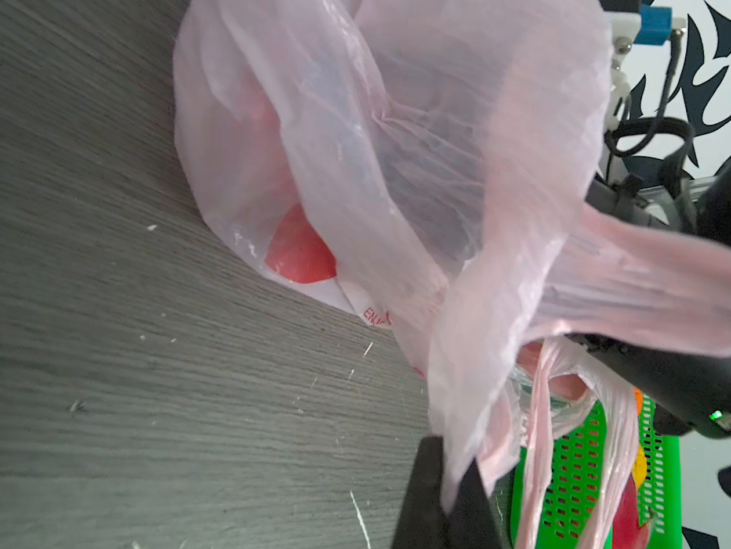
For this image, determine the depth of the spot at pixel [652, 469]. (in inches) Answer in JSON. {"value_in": 16.1}
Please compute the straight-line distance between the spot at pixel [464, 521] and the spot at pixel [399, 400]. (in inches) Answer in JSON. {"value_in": 8.1}
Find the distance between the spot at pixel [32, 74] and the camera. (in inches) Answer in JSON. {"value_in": 6.3}
